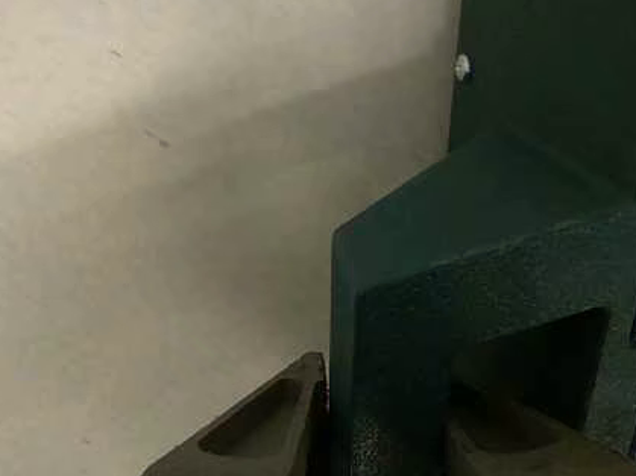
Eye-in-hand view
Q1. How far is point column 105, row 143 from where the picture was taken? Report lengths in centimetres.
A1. 16.2 centimetres.

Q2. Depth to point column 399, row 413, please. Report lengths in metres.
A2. 0.087 metres.

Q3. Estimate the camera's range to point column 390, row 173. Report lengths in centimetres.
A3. 17.7 centimetres.

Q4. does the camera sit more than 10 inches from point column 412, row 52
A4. No.

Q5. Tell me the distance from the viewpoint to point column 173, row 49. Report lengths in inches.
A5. 6.1 inches.

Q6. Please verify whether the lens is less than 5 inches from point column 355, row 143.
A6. No.

